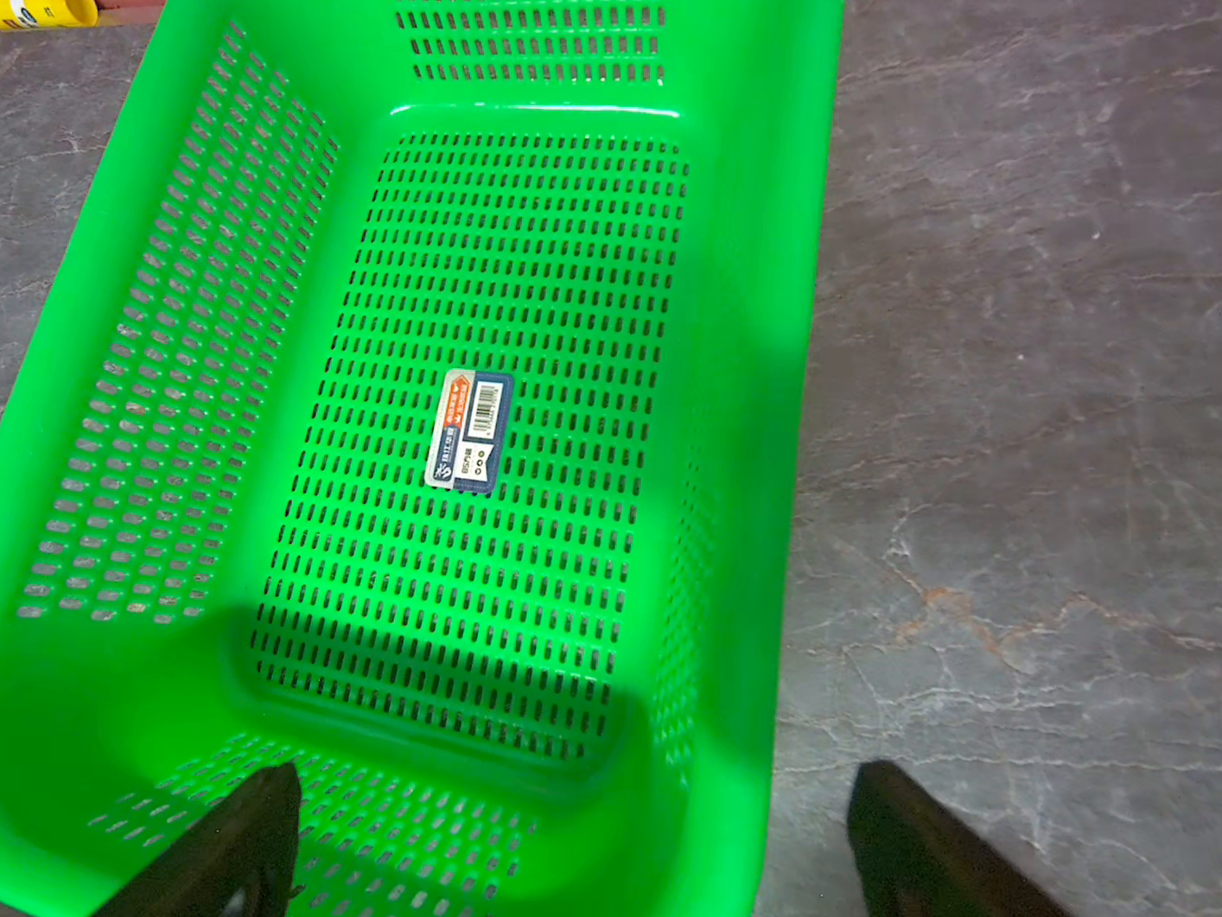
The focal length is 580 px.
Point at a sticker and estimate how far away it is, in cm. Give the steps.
Position in the image: (474, 406)
Endpoints: (459, 490), (479, 372)
Size in pixels = sqrt((479 - 459)^2 + (490 - 372)^2) = 120 px
Actual size ≈ 5.4 cm
Depth = focal length * actual size / size in pixels = 580 * 5.4 / 120 = 26.1 cm
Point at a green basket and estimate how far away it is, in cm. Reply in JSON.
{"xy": [433, 168], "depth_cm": 31.6}
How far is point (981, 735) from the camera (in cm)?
21.6
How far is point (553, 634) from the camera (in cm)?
24.8
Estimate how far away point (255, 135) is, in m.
0.27
